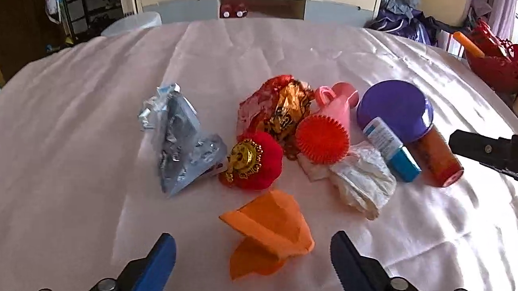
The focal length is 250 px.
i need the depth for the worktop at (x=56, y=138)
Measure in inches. 7.3 inches
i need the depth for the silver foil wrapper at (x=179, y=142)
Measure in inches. 5.2 inches
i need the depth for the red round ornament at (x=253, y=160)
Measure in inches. 5.6 inches
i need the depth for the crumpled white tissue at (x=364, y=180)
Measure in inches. 6.0 inches
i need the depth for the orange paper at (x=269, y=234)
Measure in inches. 4.7 inches
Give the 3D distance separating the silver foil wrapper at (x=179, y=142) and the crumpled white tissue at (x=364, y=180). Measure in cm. 11.9 centimeters
